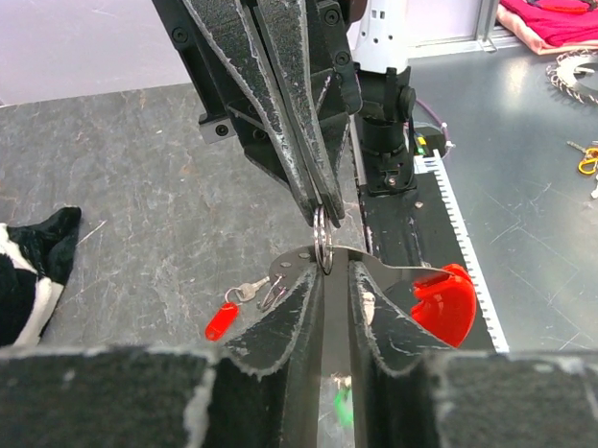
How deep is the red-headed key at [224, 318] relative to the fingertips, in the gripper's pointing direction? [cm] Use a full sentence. Along where the gripper points, the separation between its tips and the red-headed key at [224, 318] is 13.8 centimeters.
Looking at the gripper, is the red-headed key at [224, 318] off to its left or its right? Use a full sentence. Relative to the end effector, the red-headed key at [224, 318] falls on the left.
